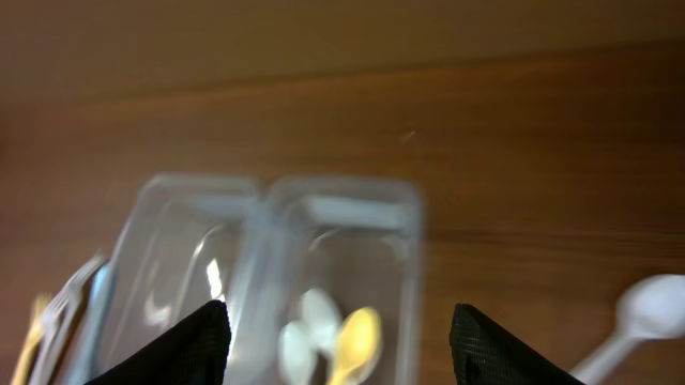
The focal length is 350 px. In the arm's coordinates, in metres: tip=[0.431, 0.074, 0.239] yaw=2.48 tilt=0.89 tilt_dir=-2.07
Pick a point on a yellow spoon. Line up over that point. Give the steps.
Yellow spoon: at (358, 347)
Going straight down, the gripper lands at: (393, 345)
Gap right in the picture ≈ -0.029 m
Gap up in the picture ≈ -0.002 m
Picture right, in the arm's axes = (cos(yaw), sin(yaw)) = (cos(2.48), sin(2.48)) = (-0.789, 0.614)
Picture up, in the arm's axes = (-sin(yaw), cos(yaw)) = (-0.614, -0.789)
Move = gap right × picture right + gap up × picture up = -0.029 × (-0.789, 0.614) + (-0.002) × (-0.614, -0.789) = (0.024, -0.016) m
Goal = tip + move = (0.431, 0.074) + (0.024, -0.016) = (0.455, 0.058) m
Length of the move = √(0.024² + (-0.016)²) = 0.029 m
Lined up already (within 0.02 m)? 0.029 ≥ 0.02, so no
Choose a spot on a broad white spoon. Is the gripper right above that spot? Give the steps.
Broad white spoon: at (650, 317)
Going straight down, the gripper lands at: (393, 345)
Gap right in the picture ≈ 0.212 m
Gap up in the picture ≈ 0.021 m
Picture right, in the arm's axes = (cos(yaw), sin(yaw)) = (cos(2.48), sin(2.48)) = (-0.789, 0.614)
Picture up, in the arm's axes = (-sin(yaw), cos(yaw)) = (-0.614, -0.789)
Move = gap right × picture right + gap up × picture up = 0.212 × (-0.789, 0.614) + 0.021 × (-0.614, -0.789) = (-0.180, 0.114) m
Goal = tip + move = (0.431, 0.074) + (-0.180, 0.114) = (0.251, 0.188) m
Length of the move = √((-0.180)² + 0.114²) = 0.213 m
Lined up (within 0.02 m)? 0.213 ≥ 0.02, so no
